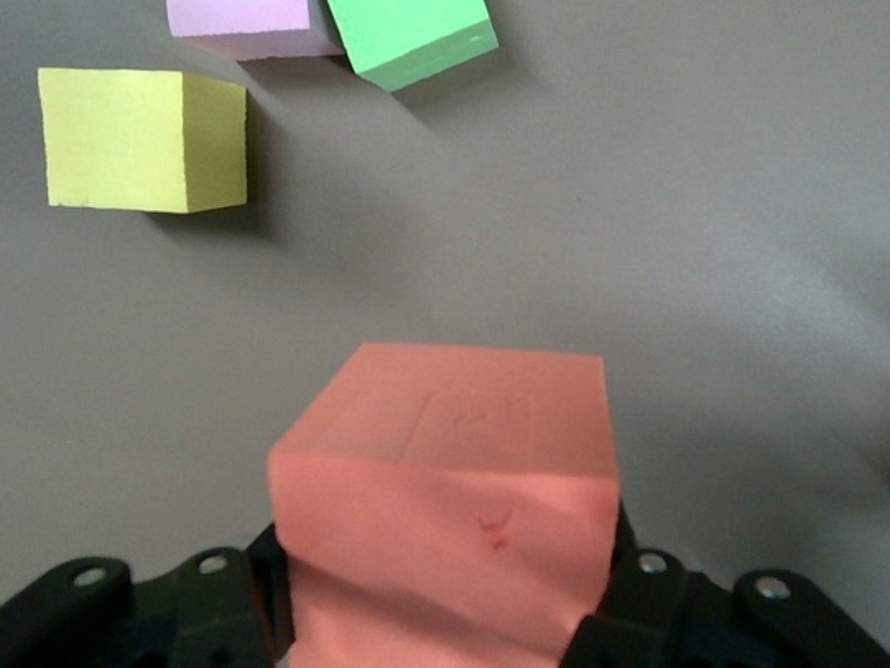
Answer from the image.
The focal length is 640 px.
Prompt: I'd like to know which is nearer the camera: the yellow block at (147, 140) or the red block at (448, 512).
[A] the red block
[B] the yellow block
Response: A

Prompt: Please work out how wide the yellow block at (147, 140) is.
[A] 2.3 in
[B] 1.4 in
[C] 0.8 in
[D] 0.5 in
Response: A

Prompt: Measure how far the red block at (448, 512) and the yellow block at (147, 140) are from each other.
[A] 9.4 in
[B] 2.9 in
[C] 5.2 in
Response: A

